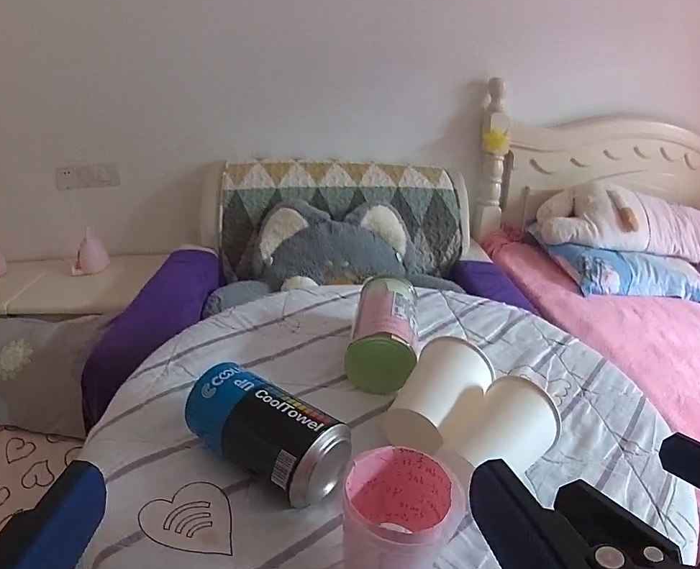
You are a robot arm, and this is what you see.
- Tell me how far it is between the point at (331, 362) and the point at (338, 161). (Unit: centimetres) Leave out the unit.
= 96.8
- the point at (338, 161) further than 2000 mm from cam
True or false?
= false
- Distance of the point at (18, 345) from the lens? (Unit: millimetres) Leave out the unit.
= 889
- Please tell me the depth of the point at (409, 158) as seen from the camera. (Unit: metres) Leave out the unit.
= 1.352
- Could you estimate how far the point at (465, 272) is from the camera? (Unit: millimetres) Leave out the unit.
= 1121
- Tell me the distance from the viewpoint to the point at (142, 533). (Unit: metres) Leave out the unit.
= 0.232
